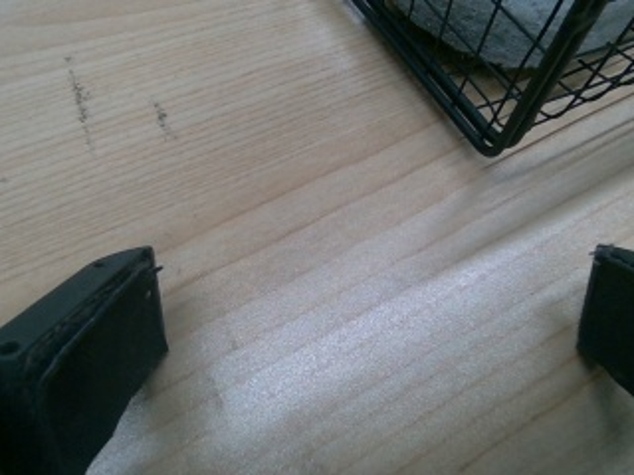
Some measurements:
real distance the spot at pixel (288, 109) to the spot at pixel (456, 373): 8.5 centimetres.
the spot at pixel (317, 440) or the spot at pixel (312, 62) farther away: The spot at pixel (312, 62).
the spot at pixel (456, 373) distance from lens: 9.4 centimetres.
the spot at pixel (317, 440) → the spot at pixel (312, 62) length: 10.9 centimetres.
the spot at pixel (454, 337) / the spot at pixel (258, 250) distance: 5.1 centimetres.
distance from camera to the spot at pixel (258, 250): 10.7 centimetres.
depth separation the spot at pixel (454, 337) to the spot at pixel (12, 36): 4.5 centimetres.
